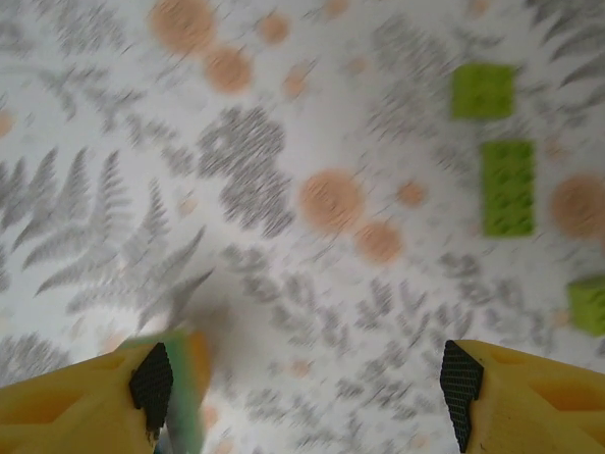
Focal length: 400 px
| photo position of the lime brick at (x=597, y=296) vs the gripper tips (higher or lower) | Higher. |
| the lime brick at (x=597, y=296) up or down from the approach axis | Down. |
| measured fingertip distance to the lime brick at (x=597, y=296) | 0.249 meters. |
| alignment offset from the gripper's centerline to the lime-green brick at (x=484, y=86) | Right by 0.113 meters, up by 0.037 meters. |
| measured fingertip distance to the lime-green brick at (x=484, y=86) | 0.219 meters. |
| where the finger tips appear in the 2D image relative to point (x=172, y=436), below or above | Above. |
